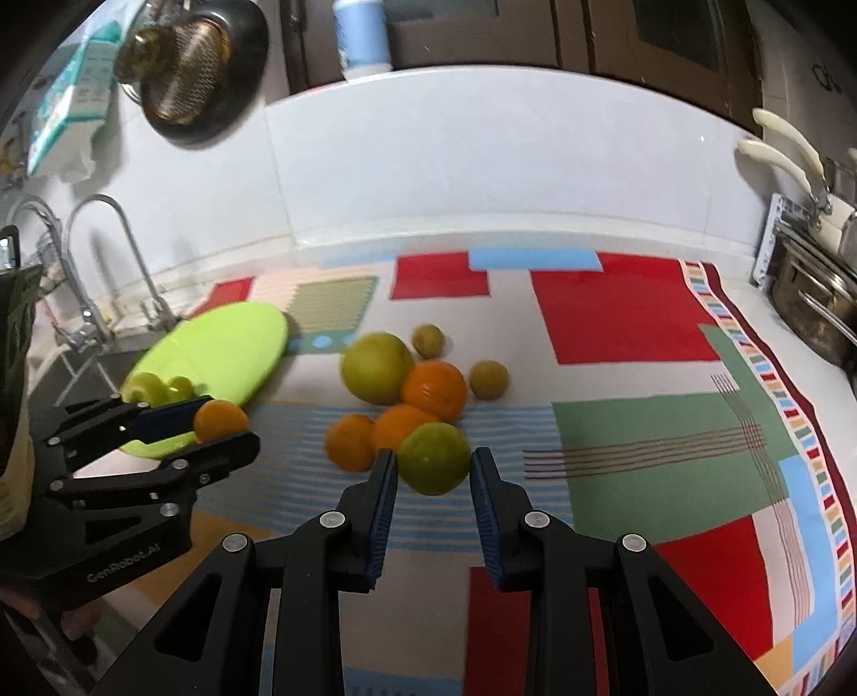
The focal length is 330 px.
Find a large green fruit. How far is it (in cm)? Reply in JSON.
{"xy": [376, 363], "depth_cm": 20.6}
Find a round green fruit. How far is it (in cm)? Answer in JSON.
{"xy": [433, 458], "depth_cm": 11.7}
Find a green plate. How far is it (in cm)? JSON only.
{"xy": [227, 351], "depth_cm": 29.4}
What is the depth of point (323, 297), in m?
0.358
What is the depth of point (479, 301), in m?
0.324
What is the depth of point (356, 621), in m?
0.123
